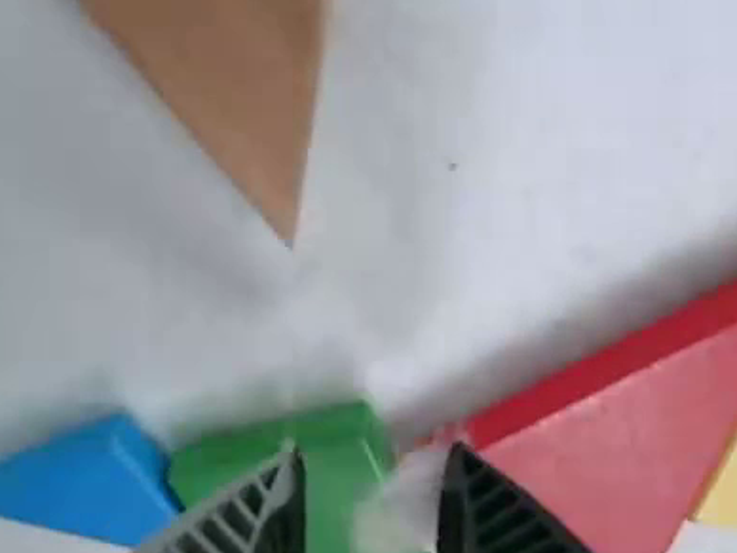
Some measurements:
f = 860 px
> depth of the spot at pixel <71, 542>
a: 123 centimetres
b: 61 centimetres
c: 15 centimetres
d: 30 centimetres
c: 15 centimetres
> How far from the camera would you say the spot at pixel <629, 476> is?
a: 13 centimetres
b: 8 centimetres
a: 13 centimetres
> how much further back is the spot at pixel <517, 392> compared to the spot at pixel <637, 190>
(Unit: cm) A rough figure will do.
2 centimetres
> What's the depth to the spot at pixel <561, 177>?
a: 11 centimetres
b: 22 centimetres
a: 11 centimetres
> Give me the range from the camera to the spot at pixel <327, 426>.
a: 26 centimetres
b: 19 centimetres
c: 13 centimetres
c: 13 centimetres
